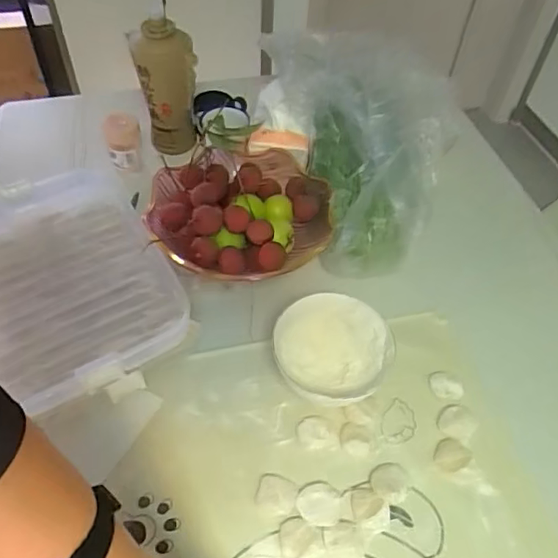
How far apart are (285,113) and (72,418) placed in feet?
1.633

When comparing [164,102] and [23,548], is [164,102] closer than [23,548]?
No

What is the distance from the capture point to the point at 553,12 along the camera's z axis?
1.754 metres

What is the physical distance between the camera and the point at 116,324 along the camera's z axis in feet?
1.938

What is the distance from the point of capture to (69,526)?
315 mm

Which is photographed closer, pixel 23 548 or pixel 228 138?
pixel 23 548

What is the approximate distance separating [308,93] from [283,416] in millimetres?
438

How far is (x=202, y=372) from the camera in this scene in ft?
1.999

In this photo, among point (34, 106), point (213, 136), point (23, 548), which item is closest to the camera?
point (23, 548)

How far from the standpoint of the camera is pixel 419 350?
63.1 centimetres

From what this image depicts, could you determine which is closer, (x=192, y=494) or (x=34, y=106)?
(x=192, y=494)

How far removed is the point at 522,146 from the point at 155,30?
1.716 metres

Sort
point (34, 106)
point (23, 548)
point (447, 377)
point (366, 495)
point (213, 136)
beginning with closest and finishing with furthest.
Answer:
point (23, 548), point (366, 495), point (447, 377), point (213, 136), point (34, 106)

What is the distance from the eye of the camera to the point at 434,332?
25.48 inches

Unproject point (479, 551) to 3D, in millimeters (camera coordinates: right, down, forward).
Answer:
(191, 259, 510)

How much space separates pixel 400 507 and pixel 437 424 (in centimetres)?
10.1

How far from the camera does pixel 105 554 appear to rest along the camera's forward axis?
0.327m

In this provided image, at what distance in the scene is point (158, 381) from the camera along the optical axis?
0.596 metres

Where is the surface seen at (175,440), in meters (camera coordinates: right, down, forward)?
(-0.109, 0.170, 0.564)

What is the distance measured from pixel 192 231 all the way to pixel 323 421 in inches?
10.65

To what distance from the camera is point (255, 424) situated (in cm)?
58.0

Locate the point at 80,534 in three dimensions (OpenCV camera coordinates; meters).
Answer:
(-0.118, 0.151, 0.317)

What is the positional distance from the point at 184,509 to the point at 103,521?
0.666 ft
